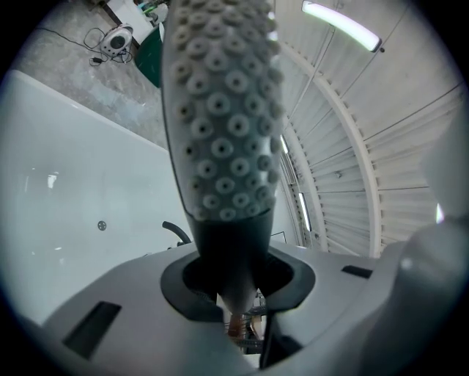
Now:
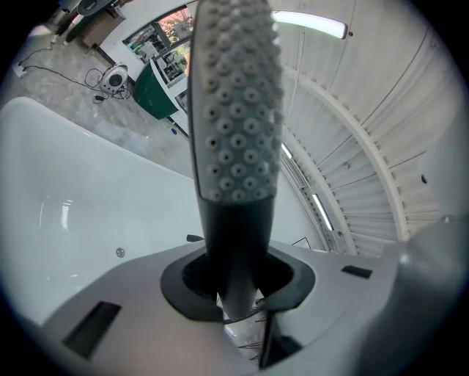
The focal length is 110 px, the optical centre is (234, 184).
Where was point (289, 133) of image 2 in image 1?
[291, 127]
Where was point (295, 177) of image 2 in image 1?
[286, 172]
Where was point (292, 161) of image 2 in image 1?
[286, 156]
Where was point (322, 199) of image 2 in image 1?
[306, 199]
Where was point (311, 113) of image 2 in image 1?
[317, 114]
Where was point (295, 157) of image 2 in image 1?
[291, 153]
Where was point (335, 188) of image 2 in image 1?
[322, 192]
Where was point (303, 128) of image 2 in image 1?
[306, 126]
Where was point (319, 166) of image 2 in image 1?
[311, 167]
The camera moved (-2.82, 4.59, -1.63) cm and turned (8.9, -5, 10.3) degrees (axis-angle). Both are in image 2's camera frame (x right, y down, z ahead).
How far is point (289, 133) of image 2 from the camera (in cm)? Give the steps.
Match in image 1: (291, 127)
Lens distortion: too large to triangulate
Depth ≈ 290.8 cm
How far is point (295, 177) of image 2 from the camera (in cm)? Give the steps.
Match in image 1: (286, 172)
Lens distortion: small
Corrected for the turn = (286, 172) rotated by (-8.9, 5, -10.3) degrees = (296, 179)
Shift in y = 179 - 177 = 2 px, too small to triangulate
Depth ≈ 353.5 cm
